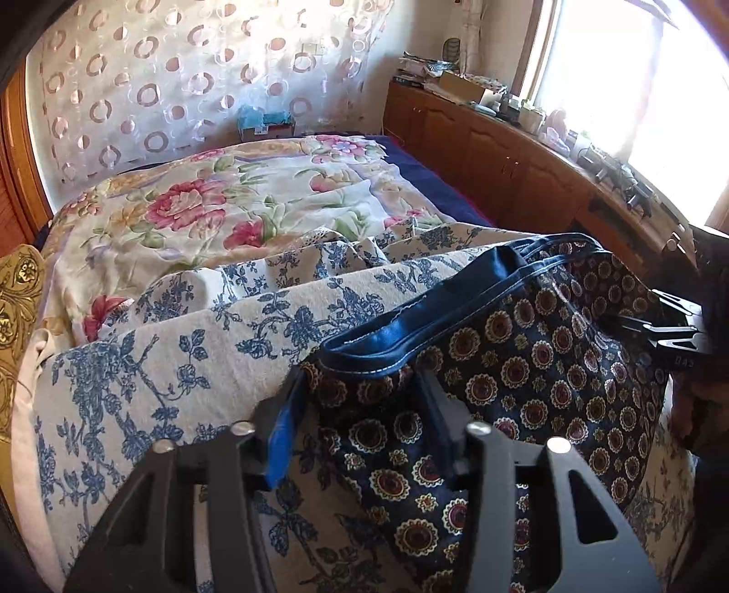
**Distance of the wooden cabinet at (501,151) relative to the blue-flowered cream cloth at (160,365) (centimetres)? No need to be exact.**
145 cm

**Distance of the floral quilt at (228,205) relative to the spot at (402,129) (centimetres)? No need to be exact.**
147 cm

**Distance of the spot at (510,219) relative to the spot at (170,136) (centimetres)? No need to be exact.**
191 cm

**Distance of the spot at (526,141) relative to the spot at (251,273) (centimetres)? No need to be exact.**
125 cm

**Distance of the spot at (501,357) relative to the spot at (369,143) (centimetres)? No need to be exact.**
116 cm

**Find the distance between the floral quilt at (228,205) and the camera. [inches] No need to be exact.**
26 in

